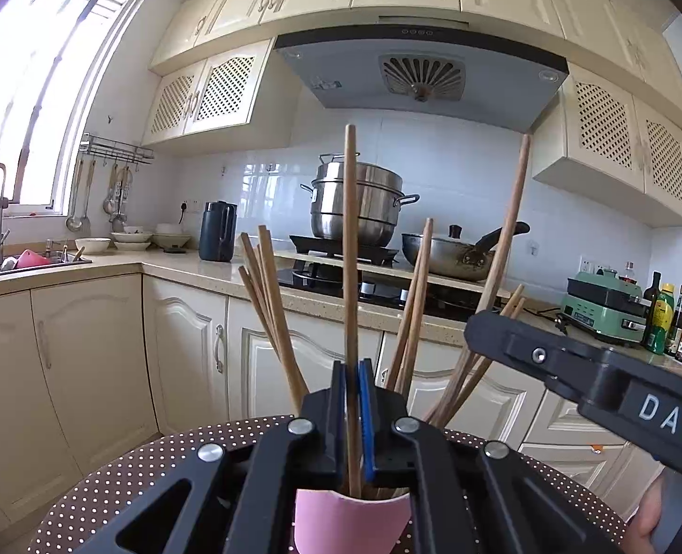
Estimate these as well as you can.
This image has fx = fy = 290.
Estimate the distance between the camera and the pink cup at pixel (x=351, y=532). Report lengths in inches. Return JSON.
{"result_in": 4}

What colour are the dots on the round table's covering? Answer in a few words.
White

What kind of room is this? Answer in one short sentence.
This is a kitchen.

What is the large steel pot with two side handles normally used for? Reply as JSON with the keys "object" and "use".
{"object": "steel pot", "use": "cooking or steaming food"}

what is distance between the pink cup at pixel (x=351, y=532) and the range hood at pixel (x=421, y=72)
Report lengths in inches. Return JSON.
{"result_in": 43}

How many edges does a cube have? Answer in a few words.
Twelve edges

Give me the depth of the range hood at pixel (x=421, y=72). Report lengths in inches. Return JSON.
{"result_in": 30}

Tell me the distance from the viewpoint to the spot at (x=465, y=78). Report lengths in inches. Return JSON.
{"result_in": 29}

